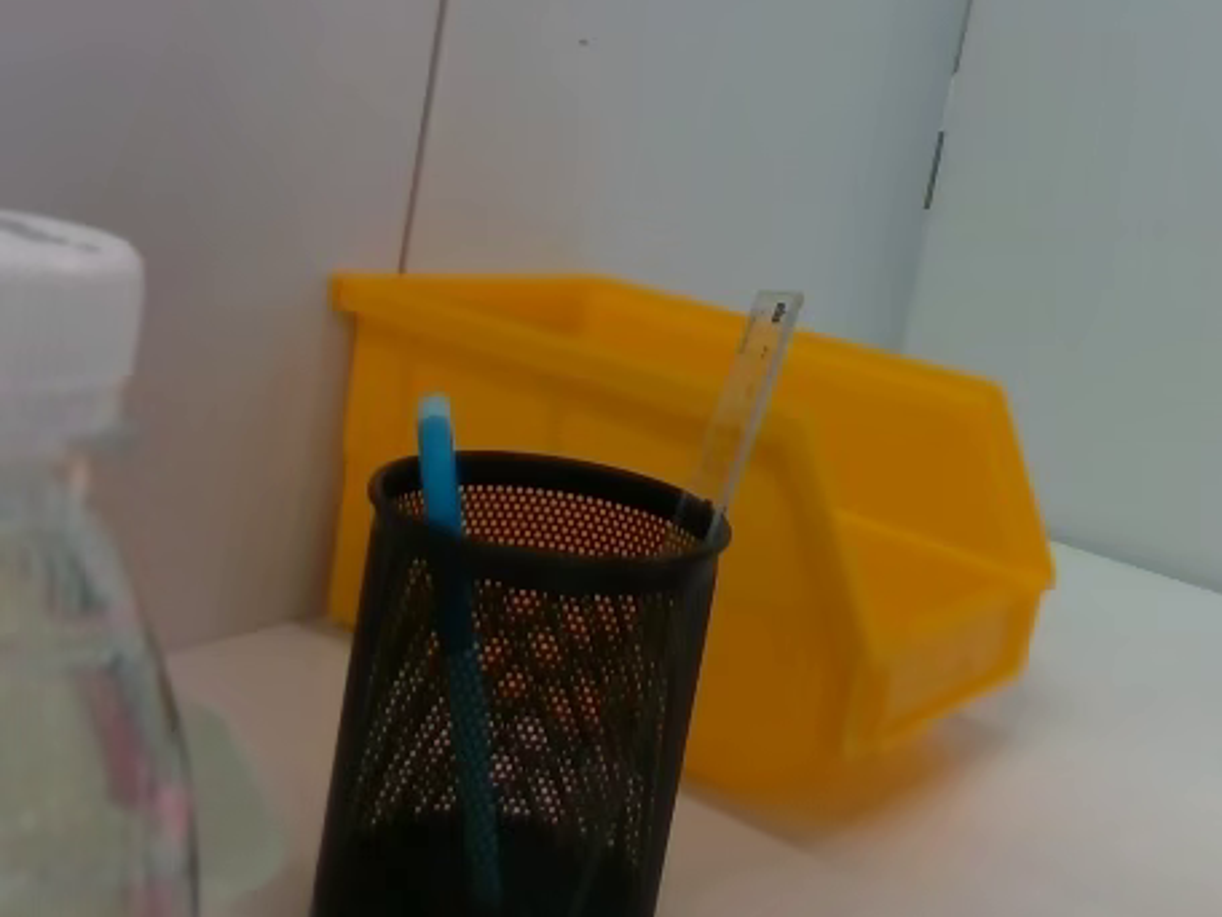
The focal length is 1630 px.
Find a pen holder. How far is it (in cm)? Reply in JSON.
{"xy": [513, 714], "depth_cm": 34.3}
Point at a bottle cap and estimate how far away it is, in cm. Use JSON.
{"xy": [60, 312], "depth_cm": 14.5}
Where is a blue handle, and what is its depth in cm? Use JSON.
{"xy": [438, 459], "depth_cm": 34.8}
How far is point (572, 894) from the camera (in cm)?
35.6
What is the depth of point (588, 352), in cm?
48.0
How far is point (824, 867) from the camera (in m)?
0.45
